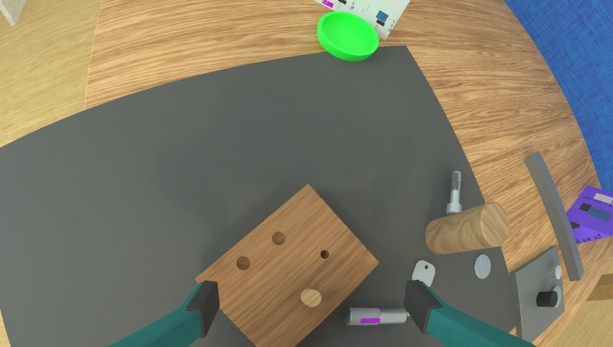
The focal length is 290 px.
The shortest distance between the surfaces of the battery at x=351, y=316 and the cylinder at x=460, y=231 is 0.06 metres.
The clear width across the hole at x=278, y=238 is 0.01 metres.
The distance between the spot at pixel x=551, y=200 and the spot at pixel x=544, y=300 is 0.14 metres.
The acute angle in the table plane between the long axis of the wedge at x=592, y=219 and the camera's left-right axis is 22 deg.
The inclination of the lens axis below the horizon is 68 deg.
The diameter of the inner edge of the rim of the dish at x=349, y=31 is 0.06 metres.
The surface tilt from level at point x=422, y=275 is 0 deg.
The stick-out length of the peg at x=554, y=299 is 0.02 metres.
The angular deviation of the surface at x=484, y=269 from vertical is 90 deg.
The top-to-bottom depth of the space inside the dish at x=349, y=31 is 0.01 metres.
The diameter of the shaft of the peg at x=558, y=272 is 0.02 metres.
